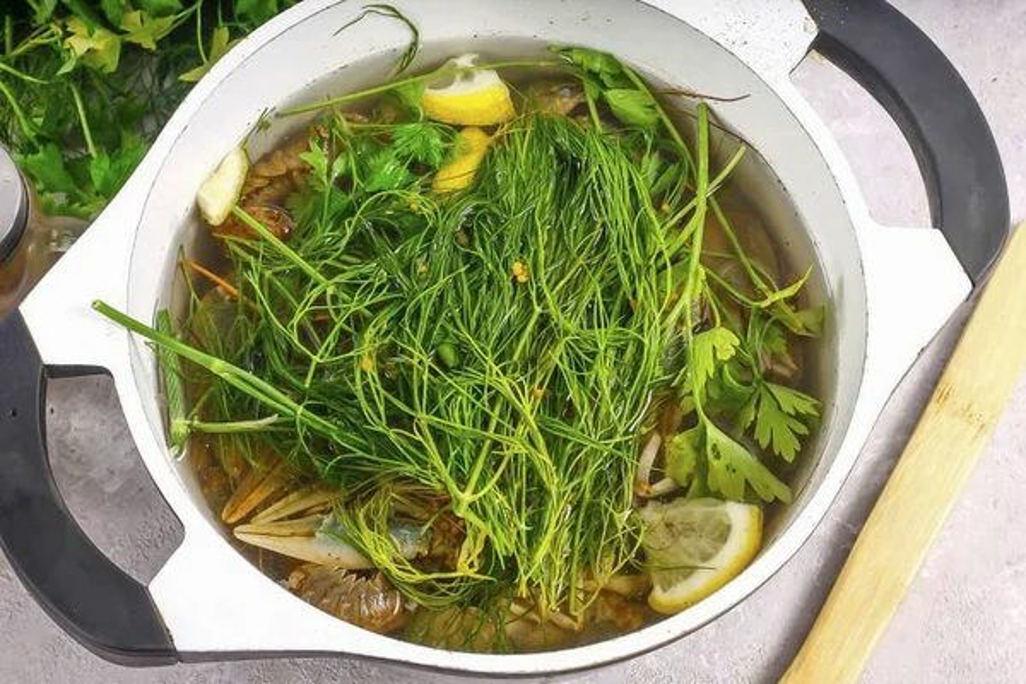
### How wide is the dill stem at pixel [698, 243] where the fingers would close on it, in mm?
3 mm

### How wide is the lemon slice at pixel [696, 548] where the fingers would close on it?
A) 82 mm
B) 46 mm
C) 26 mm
B

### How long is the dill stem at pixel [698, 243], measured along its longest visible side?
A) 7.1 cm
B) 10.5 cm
B

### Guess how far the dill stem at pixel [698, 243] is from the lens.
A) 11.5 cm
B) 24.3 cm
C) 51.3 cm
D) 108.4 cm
C

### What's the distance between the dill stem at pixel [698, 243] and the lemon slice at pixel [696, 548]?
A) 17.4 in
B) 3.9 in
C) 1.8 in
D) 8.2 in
B

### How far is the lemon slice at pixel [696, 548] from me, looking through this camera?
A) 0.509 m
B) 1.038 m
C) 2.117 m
A

